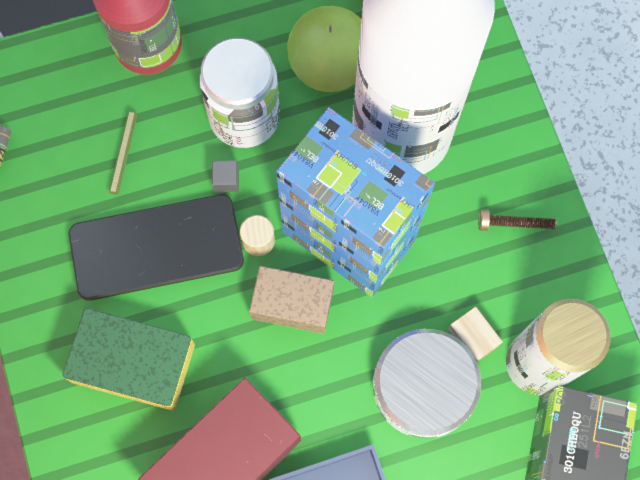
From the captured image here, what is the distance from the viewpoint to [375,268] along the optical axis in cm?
81.0

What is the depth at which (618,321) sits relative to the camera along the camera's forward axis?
2.948 ft

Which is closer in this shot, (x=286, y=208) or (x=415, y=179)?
(x=415, y=179)

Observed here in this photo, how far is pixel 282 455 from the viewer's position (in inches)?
32.85

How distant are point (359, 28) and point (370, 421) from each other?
0.33 metres

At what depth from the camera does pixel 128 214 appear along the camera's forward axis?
0.91 m

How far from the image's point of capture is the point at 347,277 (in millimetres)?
898

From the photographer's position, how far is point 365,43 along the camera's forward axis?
743 mm

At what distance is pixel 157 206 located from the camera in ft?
3.03

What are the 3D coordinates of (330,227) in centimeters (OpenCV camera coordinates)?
(0.8, -0.9, 79.6)

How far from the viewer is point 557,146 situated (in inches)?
36.99

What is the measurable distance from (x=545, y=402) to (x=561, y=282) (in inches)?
4.45

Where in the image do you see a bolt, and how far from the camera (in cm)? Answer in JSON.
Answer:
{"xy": [513, 221], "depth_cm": 90.7}

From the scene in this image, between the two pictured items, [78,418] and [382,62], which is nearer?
[382,62]

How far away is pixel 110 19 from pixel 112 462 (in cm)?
35.7

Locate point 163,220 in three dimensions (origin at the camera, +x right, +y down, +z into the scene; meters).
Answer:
(-0.133, -0.017, 0.911)

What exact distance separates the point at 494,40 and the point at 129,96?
0.33 meters

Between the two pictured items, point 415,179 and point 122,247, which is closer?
point 415,179
